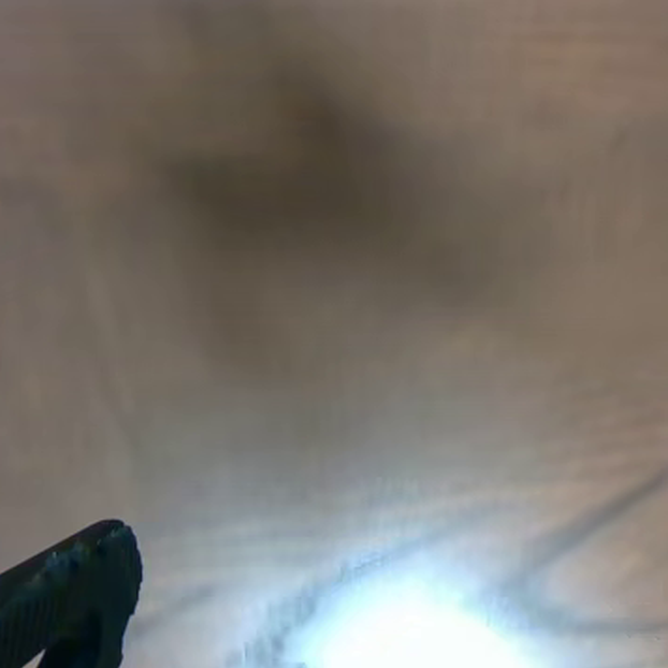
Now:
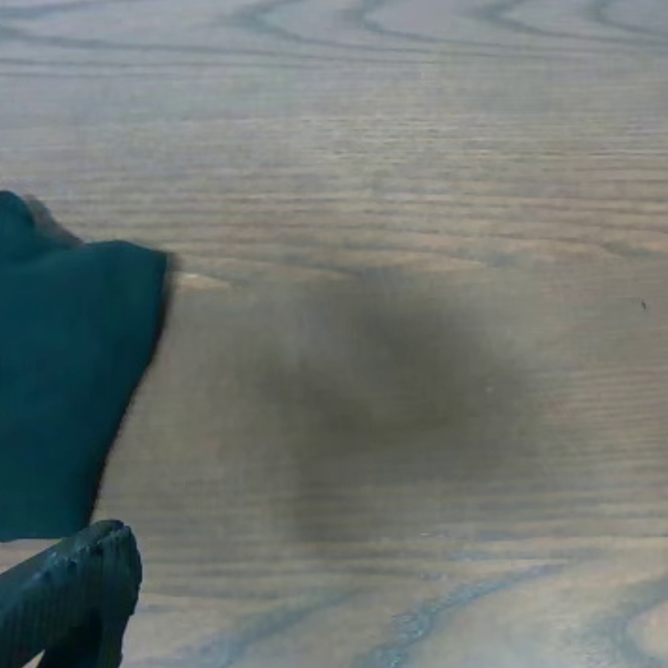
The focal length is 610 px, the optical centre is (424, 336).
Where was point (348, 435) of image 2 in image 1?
[193, 392]
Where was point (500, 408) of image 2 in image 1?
[386, 341]
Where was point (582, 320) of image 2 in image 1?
[490, 213]
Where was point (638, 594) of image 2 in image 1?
[544, 543]
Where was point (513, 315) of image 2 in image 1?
[400, 210]
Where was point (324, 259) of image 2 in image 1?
[131, 137]
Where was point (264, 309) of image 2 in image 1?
[52, 222]
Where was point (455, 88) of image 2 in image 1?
out of view
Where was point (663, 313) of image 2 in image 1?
[590, 196]
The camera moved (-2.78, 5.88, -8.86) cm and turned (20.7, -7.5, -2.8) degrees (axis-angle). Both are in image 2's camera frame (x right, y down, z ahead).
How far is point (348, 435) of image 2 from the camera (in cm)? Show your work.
Same point in image 1: (193, 392)
Lens distortion: small
Corrected for the turn = (193, 392) rotated by (-20.7, 7.5, 2.8) degrees = (255, 614)
Parallax in y = 614 - 435 = 179 px
Pixels from centre = 614 - 336 = 278 px
Depth = (focal length · move down - pixels from centre · move ahead) / parallax = (610 · 5.88 - 278 · (-8.86)) / 179 = (3586.8 - (-2463.08)) / 179 = 6049.88 / 179 = 33.8 cm
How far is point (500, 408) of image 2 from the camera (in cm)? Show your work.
Same point in image 1: (386, 341)
Lens distortion: small
Corrected for the turn = (386, 341) rotated by (-20.7, 7.5, 2.8) degrees = (461, 572)
Parallax in y = 572 - 408 = 164 px
Pixels from centre = 572 - 336 = 236 px
Depth = (focal length · move down - pixels from centre · move ahead) / parallax = (610 · 5.88 - 236 · (-8.86)) / 164 = (3586.8 - (-2090.96)) / 164 = 5677.76 / 164 = 34.6 cm
